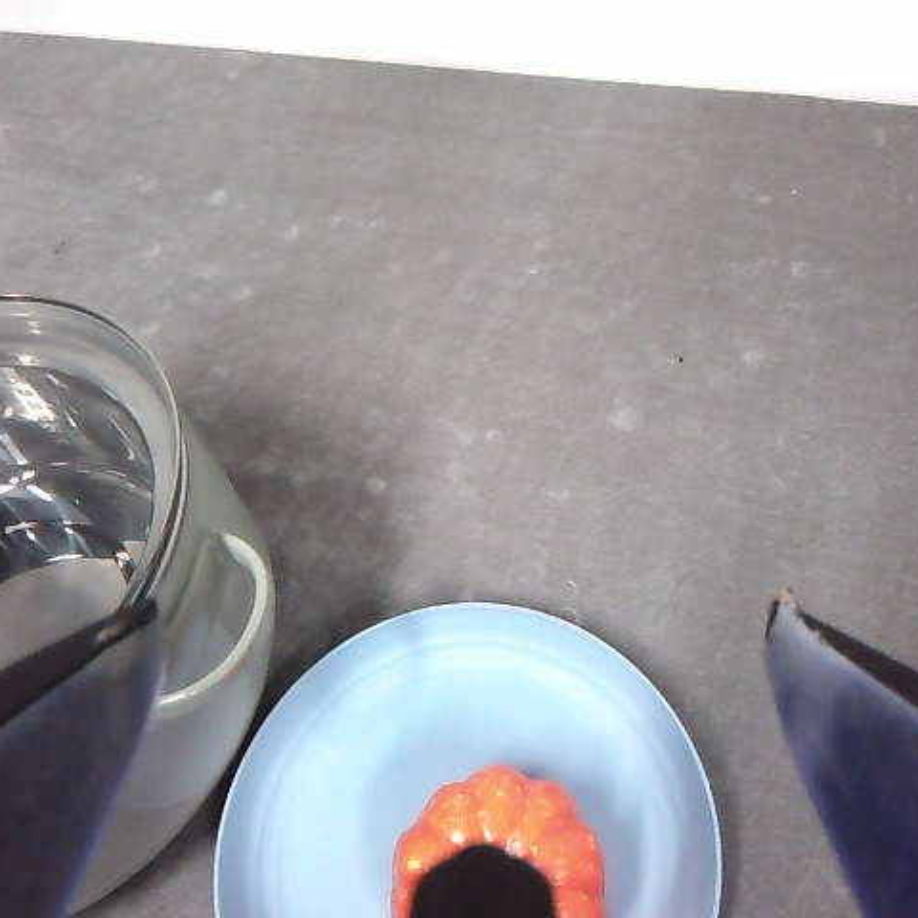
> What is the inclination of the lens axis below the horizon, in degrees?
53
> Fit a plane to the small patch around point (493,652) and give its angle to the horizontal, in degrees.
36
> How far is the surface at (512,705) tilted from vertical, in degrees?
81
